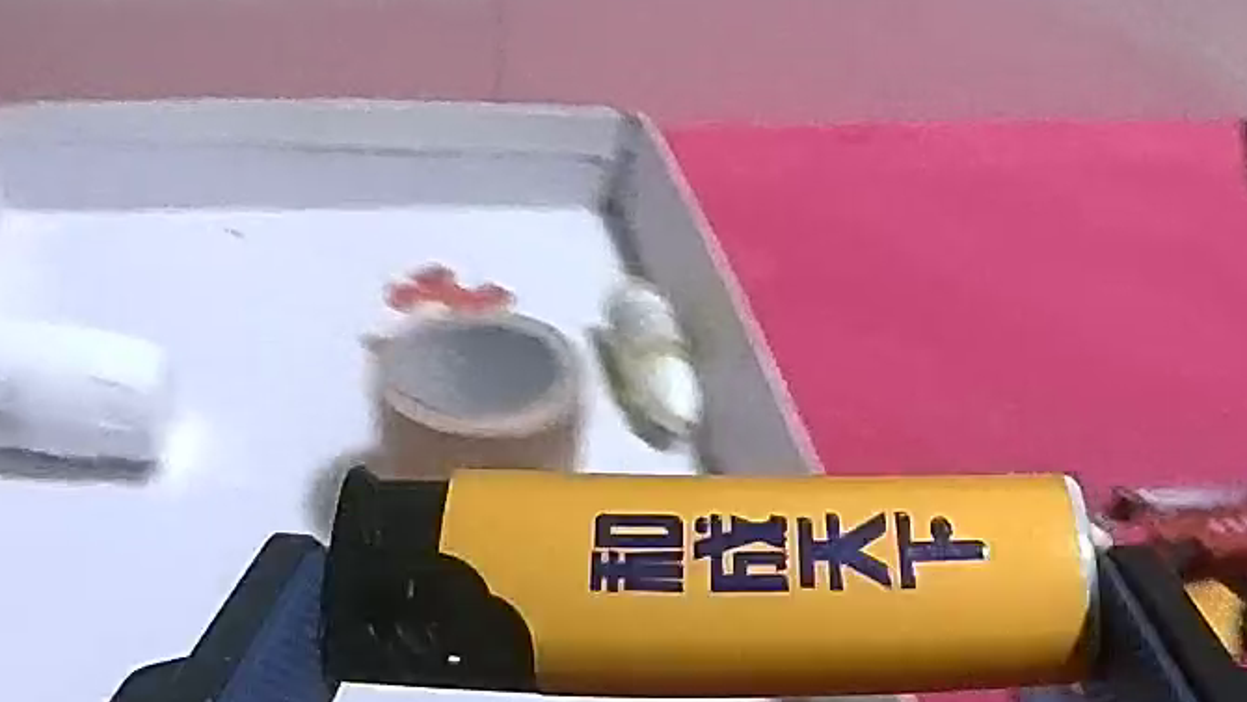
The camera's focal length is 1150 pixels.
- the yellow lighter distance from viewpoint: 10.6 centimetres
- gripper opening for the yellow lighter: 2.2 centimetres
